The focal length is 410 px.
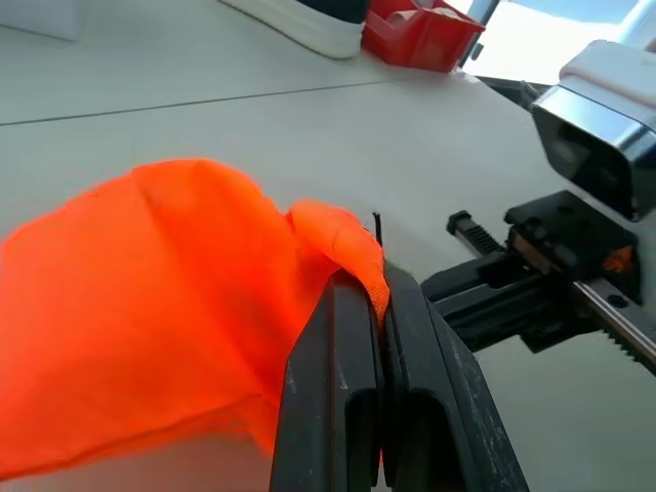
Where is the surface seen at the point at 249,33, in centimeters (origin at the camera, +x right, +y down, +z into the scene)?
(-9.2, -25.3, 47.3)

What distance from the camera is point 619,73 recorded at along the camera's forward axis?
0.11 meters

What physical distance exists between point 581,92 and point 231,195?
0.358 feet

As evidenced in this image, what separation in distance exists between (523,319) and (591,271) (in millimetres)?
29

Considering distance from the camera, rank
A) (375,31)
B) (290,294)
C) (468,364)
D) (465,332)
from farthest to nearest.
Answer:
(375,31) → (465,332) → (290,294) → (468,364)

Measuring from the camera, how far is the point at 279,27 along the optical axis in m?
0.48

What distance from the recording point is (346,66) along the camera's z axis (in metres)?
0.51

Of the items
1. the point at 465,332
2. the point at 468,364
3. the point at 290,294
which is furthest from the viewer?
the point at 465,332

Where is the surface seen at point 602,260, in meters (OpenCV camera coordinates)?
(0.095, 0.005, 0.139)

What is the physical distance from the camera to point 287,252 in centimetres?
10.6

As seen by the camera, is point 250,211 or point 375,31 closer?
point 250,211

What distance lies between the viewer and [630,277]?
14.6 centimetres

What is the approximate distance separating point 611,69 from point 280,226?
10.6cm

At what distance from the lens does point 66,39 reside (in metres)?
0.32

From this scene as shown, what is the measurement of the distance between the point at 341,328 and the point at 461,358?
0.02m

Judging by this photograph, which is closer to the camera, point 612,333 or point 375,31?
point 612,333

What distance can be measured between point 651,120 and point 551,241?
1.94 inches

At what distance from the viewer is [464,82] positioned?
652 millimetres

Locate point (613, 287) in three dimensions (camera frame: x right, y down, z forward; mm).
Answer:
(98, 14, 137)

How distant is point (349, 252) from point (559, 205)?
0.11 meters

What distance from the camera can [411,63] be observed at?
23.09 inches

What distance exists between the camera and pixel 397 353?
6.6 cm
